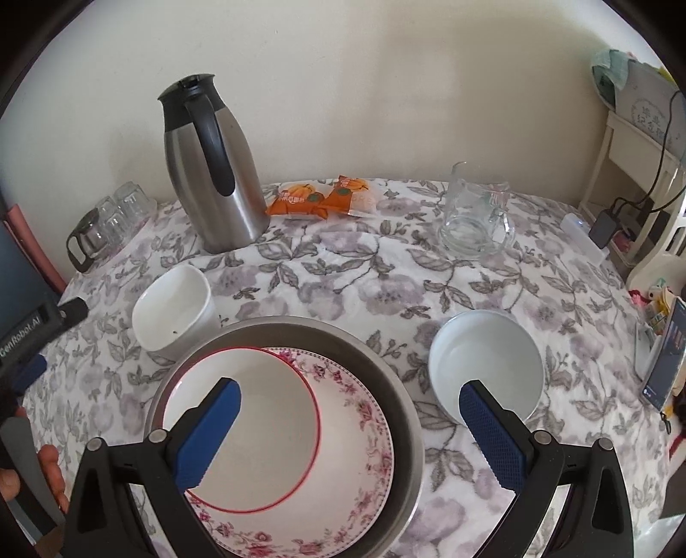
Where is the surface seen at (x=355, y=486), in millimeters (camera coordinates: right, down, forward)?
(6, 139, 165)

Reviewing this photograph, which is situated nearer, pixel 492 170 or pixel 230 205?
pixel 230 205

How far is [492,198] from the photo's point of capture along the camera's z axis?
0.840 ft

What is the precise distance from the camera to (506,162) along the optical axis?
1.424 feet

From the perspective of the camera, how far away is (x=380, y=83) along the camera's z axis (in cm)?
34.9

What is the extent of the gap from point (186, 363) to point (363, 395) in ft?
0.54

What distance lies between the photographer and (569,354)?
237 mm

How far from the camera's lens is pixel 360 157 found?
477 mm

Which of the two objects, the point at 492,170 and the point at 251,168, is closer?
the point at 251,168

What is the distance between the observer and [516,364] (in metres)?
0.21

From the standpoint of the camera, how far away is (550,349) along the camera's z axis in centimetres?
24.5

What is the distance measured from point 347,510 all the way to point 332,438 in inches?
2.52

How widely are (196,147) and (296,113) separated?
0.799ft

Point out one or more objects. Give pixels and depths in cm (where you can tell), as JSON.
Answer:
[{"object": "steel basin", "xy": [399, 386], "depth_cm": 19.1}, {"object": "pink-flowered plate", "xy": [365, 442], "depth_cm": 18.5}, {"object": "red-rimmed bowl", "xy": [266, 395]}, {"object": "round white bowl", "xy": [487, 365], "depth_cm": 22.7}, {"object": "steel thermos jug", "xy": [215, 172], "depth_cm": 23.9}, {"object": "glass pitcher", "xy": [476, 215]}]

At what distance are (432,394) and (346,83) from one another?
0.50 metres

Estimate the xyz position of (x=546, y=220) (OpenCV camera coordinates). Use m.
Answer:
(0.391, -0.161, 0.390)

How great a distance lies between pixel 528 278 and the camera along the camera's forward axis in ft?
1.01
